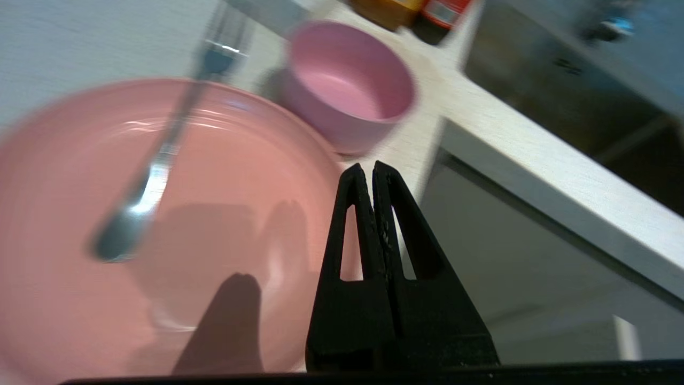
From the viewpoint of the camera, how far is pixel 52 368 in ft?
0.467

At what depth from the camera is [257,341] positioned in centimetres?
18.9

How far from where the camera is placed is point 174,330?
0.179 m

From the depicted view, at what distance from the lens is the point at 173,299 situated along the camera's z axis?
18.7cm

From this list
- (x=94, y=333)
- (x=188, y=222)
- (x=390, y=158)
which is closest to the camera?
(x=94, y=333)

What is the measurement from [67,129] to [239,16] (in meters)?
0.207

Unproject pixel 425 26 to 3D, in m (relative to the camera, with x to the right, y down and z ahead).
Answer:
(0.109, -0.216, 0.438)

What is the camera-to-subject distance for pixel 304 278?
218 mm

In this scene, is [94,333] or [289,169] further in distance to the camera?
[289,169]

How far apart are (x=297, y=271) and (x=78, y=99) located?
0.163 m

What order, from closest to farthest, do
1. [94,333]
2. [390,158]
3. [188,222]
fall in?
[94,333] → [188,222] → [390,158]

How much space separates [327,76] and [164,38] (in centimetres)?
14.1

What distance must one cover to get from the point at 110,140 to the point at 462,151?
1.101ft

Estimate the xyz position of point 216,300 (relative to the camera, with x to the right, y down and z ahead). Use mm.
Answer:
(-69, 58, 194)

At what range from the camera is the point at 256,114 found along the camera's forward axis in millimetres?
257

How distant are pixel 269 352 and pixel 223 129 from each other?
0.156 metres

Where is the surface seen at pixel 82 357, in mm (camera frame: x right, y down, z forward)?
(-116, 73, 157)

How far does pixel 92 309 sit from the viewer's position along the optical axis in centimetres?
17.1

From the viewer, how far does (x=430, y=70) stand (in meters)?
0.416

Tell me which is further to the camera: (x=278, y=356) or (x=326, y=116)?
(x=326, y=116)

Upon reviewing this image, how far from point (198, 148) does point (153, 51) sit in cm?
10.6

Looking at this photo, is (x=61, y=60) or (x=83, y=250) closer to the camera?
(x=83, y=250)

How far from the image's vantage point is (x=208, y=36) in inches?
12.20
